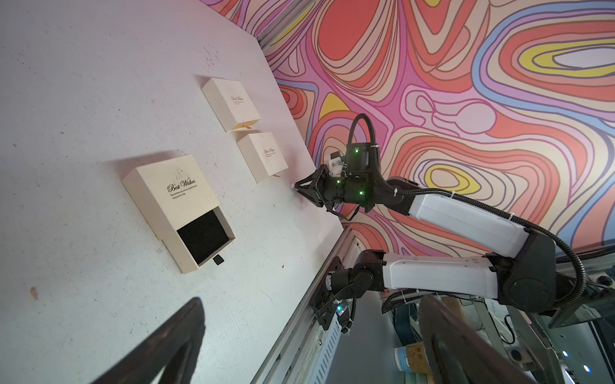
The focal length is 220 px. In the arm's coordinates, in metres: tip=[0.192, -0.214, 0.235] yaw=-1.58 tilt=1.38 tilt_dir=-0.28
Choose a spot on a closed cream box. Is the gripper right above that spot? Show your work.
Closed cream box: pixel (262, 156)
Going straight down, the gripper lands at: (99, 360)
Gap right in the picture ≈ 0.086 m
Gap up in the picture ≈ 0.327 m
Picture right, in the arm's axes = (cos(yaw), sin(yaw)) = (cos(-1.58), sin(-1.58)) = (-0.009, -1.000)
Picture up, in the arm's axes = (-sin(yaw), cos(yaw)) = (1.000, -0.009)
Move = gap right * picture right + gap up * picture up = 0.086 * (-0.009, -1.000) + 0.327 * (1.000, -0.009) = (0.326, -0.089) m
New position = tip + move = (0.192, -0.214) + (0.326, -0.089) = (0.518, -0.303) m
Length of the move = sqrt(0.326^2 + (-0.089)^2) = 0.338 m
Lined up (within 0.02 m)? 0.338 >= 0.02, so no
